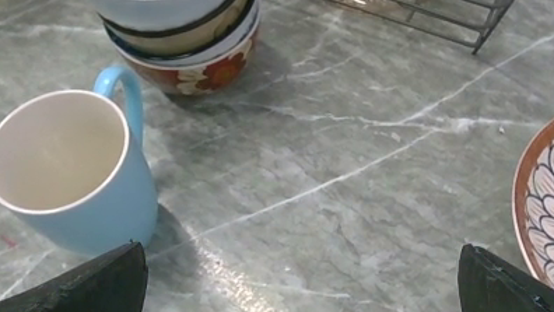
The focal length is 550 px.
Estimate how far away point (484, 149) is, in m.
0.426
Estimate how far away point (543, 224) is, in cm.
37.9
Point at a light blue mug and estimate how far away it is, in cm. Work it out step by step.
Pixel: (66, 168)
Edge pixels: (55, 93), (81, 253)
Apparent size = sqrt((81 - 55)^2 + (253 - 93)^2) = 162 px
Actual size: about 9.8 cm
Distance = focal length * actual size / apparent size = 550 * 9.8 / 162 = 33.3 cm
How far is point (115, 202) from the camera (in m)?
0.315
